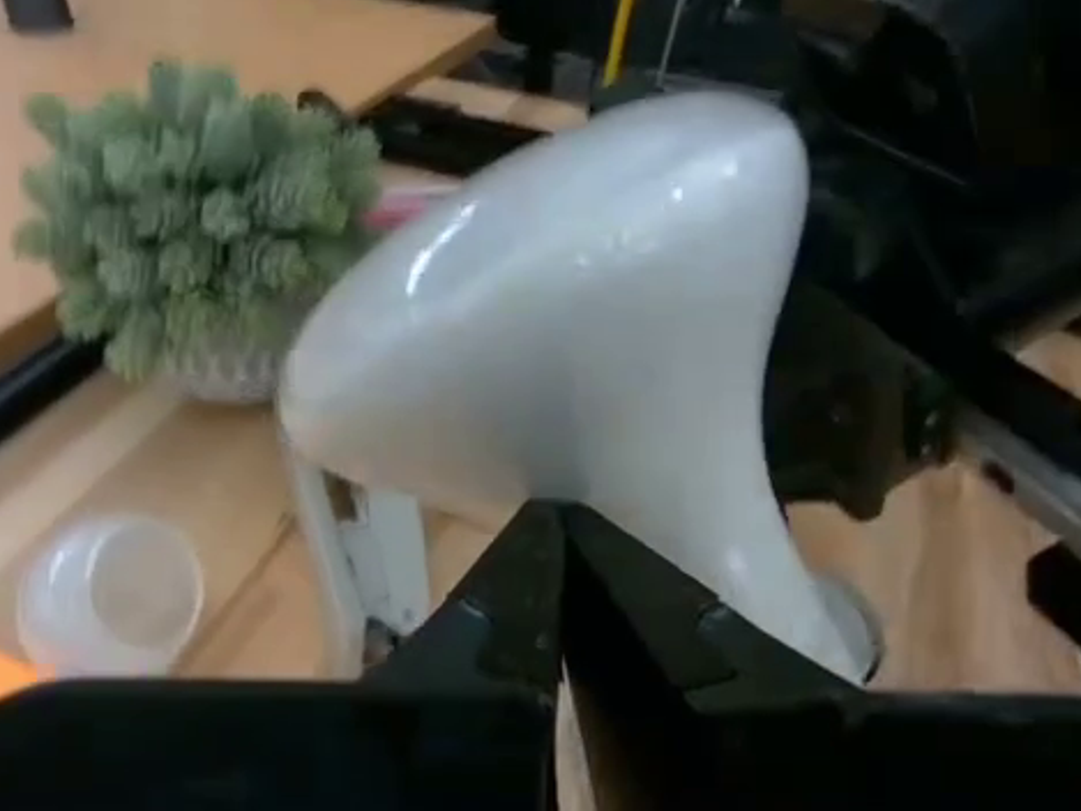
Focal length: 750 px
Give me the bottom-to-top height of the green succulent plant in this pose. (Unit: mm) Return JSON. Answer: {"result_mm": 142}
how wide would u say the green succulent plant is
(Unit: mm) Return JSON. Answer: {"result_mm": 145}
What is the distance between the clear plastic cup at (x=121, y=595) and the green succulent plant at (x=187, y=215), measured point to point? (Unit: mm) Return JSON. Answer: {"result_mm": 137}
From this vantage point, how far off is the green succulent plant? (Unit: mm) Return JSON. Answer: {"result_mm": 276}
